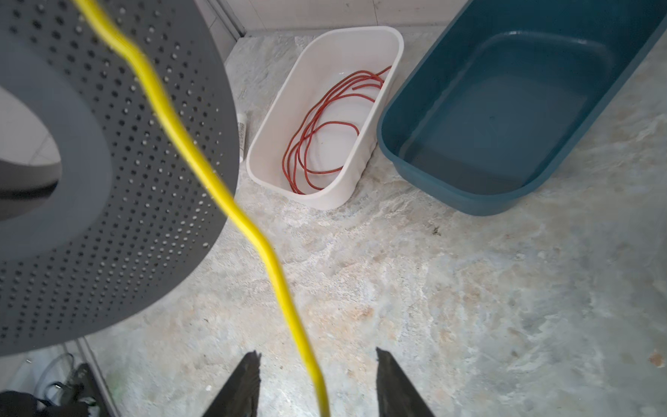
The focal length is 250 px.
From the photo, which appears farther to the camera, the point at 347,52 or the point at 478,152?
the point at 347,52

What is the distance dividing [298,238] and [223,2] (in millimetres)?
605

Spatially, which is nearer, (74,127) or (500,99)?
(74,127)

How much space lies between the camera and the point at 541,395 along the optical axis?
21.1cm

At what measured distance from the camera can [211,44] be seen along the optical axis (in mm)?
106

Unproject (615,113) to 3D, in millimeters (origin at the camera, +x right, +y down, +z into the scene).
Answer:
(275, -87, 274)

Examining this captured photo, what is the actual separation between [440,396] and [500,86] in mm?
329

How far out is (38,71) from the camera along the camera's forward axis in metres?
0.081

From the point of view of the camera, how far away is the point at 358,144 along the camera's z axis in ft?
0.962

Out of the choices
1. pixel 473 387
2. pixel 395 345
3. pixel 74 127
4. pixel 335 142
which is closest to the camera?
pixel 74 127

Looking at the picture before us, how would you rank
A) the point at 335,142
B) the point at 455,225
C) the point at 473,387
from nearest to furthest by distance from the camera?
1. the point at 473,387
2. the point at 455,225
3. the point at 335,142

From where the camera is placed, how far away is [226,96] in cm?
11.8

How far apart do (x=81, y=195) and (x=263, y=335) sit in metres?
0.272

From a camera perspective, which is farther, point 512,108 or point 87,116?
point 512,108

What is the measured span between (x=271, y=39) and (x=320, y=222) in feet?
1.482

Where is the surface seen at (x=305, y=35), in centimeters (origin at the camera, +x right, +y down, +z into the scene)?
(-6.1, -32.9, 53.4)

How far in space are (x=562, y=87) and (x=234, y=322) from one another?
473 millimetres

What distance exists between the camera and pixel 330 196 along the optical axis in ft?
0.983

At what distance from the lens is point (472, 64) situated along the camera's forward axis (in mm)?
350

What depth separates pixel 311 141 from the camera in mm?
409

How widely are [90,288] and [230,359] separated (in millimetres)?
256

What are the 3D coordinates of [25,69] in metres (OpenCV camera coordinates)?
(-0.101, -0.043, 0.079)

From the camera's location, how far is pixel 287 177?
0.384 meters
